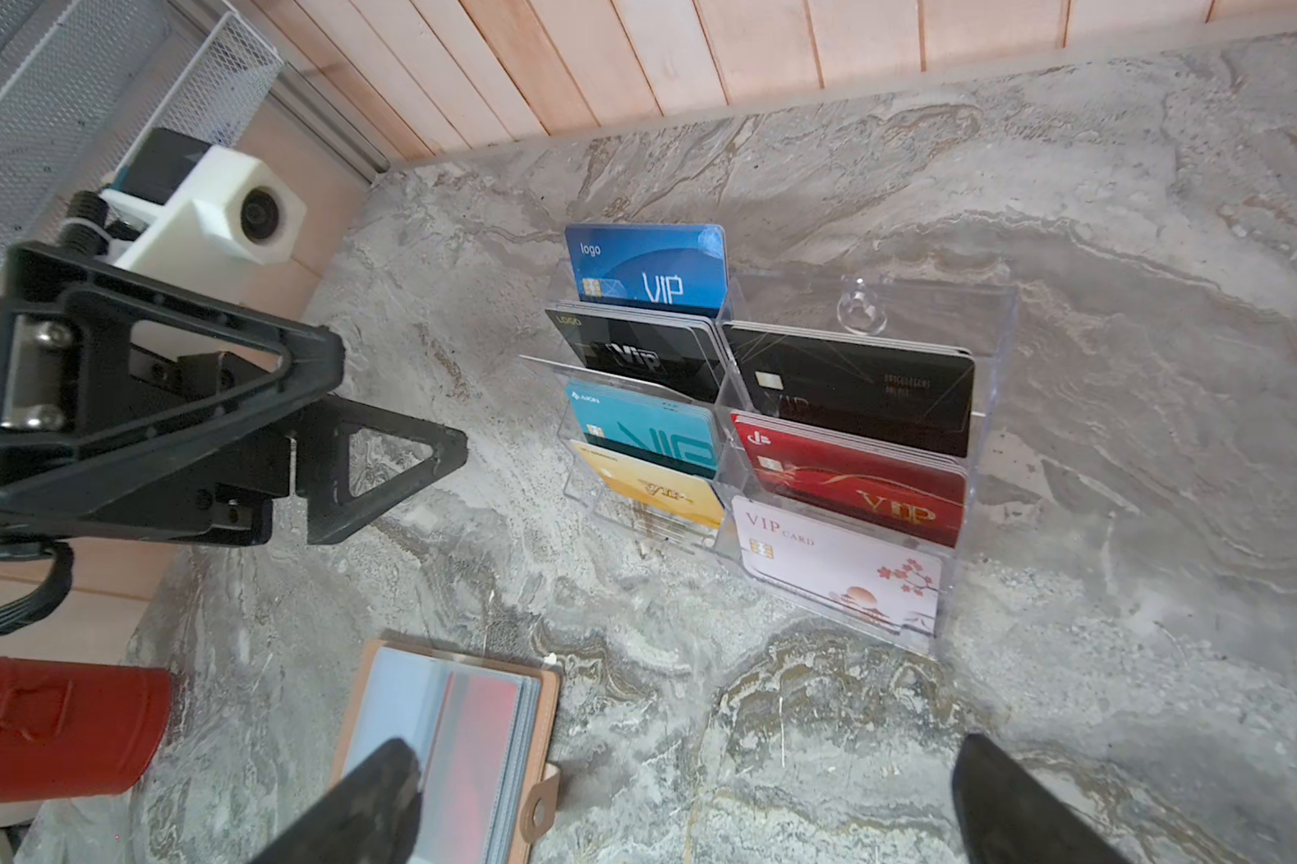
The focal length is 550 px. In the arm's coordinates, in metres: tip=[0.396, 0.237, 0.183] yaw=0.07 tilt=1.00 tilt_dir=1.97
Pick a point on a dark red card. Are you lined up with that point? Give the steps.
Dark red card: at (483, 738)
Where the gripper would land if it went straight down: (857, 753)
Error right in the picture ≈ -0.194 m
Error up in the picture ≈ 0.008 m
Picture right, in the arm's axes = (cos(yaw), sin(yaw)) = (cos(0.07), sin(0.07)) = (0.998, 0.070)
Picture up, in the arm's axes = (-sin(yaw), cos(yaw)) = (-0.070, 0.998)
Move = error right × picture right + error up × picture up = -0.194 × (0.998, 0.070) + 0.008 × (-0.070, 0.998) = (-0.194, -0.006) m
Goal = tip + move = (0.396, 0.237) + (-0.194, -0.006) = (0.202, 0.231) m
Distance to move = √((-0.194)² + (-0.006)²) = 0.194 m
Lined up (within 0.02 m)? 0.194 ≥ 0.02, so no
